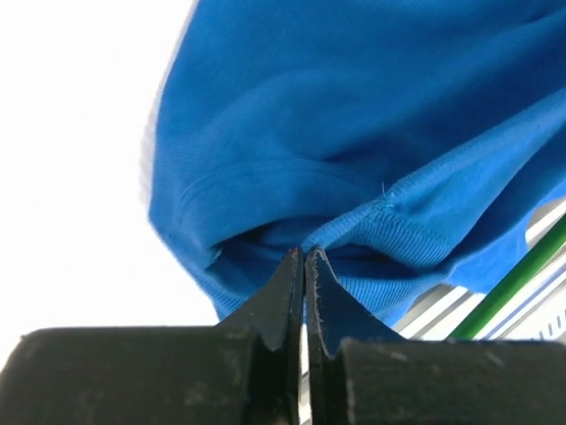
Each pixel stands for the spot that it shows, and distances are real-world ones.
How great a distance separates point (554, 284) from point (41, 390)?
1.242ft

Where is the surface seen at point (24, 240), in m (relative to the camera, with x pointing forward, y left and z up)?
(0.168, 0.106, -0.011)

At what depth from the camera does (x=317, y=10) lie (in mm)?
170

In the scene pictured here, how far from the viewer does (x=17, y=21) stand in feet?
0.474

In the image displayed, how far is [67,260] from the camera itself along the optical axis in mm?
176

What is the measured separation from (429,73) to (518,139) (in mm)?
53

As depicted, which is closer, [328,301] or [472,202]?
[328,301]

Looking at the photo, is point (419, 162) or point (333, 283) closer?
point (333, 283)

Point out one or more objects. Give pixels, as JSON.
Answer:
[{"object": "green hanger bar", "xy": [542, 257]}]

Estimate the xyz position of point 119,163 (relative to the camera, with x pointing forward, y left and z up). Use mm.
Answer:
(171, 69, 21)

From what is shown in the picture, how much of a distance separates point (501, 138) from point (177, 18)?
14.4 centimetres

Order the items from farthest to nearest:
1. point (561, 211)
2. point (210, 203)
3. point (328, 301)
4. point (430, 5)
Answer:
point (561, 211)
point (430, 5)
point (210, 203)
point (328, 301)

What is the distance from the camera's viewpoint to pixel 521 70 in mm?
196

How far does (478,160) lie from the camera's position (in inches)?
6.51

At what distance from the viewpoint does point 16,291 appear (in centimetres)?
17.3

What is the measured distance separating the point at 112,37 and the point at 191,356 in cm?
15.8

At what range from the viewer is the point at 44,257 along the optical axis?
0.565ft

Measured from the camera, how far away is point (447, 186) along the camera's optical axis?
164mm
